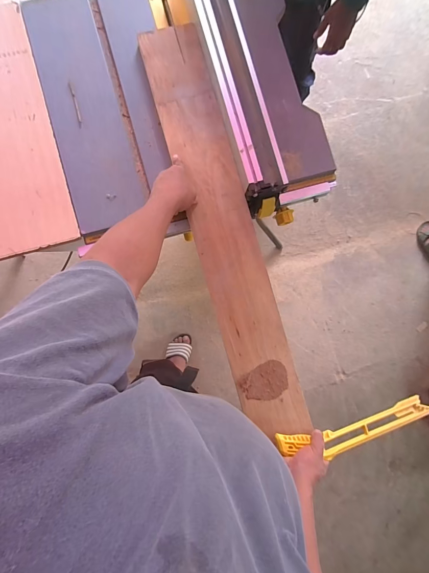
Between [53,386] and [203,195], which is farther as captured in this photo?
[203,195]

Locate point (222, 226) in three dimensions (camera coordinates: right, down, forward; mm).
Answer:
(18, -128, 628)

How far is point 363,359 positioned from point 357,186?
872 mm

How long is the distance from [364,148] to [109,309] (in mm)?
1654

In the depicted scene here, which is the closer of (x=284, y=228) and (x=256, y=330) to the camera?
(x=256, y=330)

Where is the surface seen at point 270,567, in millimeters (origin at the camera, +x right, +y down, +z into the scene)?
(42, 210, 220)

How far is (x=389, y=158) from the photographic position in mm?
1535

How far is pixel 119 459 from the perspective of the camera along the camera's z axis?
0.182m

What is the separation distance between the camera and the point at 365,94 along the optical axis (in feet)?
4.967

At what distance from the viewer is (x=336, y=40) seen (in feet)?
2.708

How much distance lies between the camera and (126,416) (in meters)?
0.215

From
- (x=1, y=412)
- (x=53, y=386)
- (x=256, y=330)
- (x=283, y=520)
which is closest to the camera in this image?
(x=1, y=412)

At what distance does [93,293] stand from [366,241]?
1541 mm

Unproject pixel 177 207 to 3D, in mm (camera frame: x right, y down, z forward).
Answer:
(-67, -145, 539)

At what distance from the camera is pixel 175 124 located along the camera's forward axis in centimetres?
62.8

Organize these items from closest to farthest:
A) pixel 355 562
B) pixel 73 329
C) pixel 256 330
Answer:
1. pixel 73 329
2. pixel 256 330
3. pixel 355 562

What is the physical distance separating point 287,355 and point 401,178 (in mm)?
1416

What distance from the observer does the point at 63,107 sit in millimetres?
633

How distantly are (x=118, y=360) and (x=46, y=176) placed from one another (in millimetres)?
525

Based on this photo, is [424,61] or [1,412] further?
[424,61]

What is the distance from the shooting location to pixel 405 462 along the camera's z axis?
4.149 feet

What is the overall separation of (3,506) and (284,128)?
2.434 ft

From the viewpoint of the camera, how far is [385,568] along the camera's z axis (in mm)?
1216
